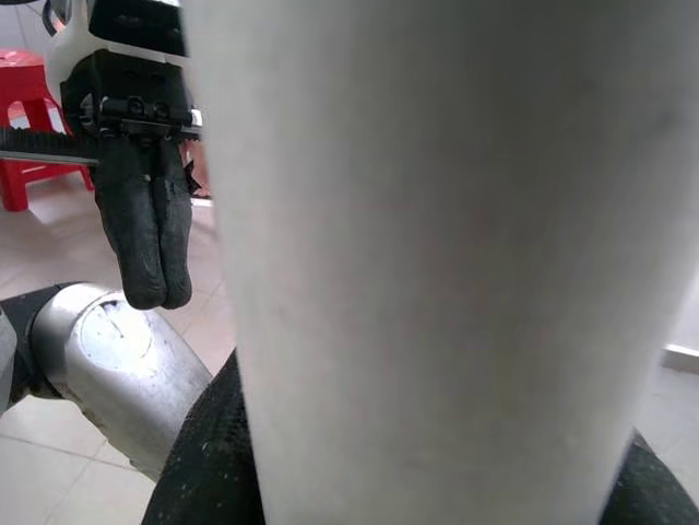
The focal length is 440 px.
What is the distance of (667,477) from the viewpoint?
6.7cm

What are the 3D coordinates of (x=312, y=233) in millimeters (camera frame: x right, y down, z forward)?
(-4, -3, 50)

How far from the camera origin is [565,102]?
41 millimetres

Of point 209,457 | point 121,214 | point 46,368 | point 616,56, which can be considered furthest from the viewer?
point 46,368

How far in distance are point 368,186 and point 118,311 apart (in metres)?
0.305

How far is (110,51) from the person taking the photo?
0.175 m

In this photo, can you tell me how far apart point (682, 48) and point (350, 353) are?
45 mm

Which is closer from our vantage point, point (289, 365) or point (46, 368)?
point (289, 365)

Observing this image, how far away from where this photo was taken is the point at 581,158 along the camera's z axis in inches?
1.71

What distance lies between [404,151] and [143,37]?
0.570 feet

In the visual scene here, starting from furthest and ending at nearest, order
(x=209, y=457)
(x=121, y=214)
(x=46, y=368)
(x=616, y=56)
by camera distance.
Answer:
(x=46, y=368)
(x=121, y=214)
(x=209, y=457)
(x=616, y=56)

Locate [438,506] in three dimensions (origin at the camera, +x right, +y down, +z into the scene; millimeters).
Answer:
(12, 34, 60)

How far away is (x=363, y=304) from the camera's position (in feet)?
0.169

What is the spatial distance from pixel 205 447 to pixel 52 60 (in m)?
0.189

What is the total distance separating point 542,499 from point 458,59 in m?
0.057

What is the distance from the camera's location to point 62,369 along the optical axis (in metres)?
0.283

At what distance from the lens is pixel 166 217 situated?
0.176 m

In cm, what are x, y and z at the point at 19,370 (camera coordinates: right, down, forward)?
(-20.8, 7.0, 27.5)

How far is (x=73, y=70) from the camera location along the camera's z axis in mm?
179

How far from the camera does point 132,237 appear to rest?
172 mm

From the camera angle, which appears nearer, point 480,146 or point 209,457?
point 480,146

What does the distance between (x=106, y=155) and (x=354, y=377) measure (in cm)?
16.9
